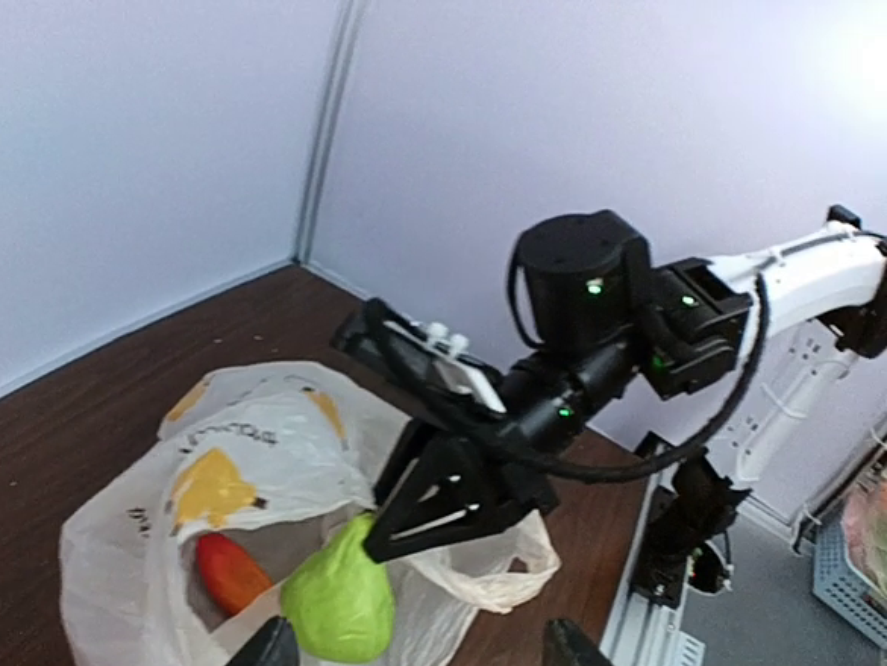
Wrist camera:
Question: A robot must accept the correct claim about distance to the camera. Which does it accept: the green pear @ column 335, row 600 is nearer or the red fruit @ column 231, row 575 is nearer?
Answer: the green pear is nearer

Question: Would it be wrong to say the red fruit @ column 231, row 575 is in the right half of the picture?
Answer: yes

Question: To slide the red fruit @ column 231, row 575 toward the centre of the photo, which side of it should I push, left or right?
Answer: left

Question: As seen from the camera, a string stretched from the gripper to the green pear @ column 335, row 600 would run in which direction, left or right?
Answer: left

